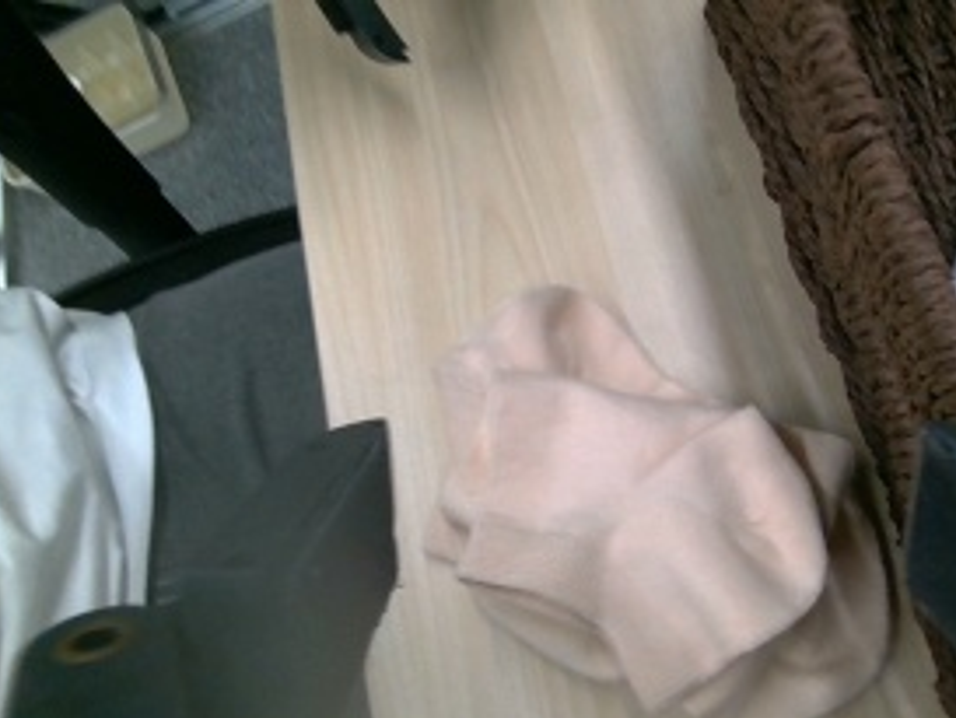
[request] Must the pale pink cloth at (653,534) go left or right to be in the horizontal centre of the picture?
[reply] Left.
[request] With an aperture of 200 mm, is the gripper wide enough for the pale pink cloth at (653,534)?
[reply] Yep.
